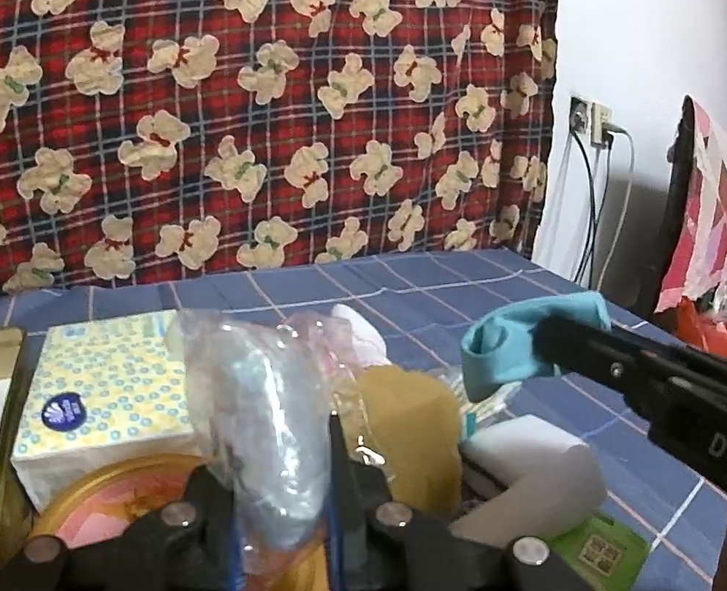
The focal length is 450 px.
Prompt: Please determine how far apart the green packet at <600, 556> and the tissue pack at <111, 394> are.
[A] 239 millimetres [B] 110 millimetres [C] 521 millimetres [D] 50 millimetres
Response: [A] 239 millimetres

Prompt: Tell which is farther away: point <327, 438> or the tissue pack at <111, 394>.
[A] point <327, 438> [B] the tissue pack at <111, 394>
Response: [B] the tissue pack at <111, 394>

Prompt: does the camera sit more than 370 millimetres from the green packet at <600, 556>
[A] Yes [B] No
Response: [B] No

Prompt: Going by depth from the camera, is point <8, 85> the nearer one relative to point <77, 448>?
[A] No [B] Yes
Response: [A] No

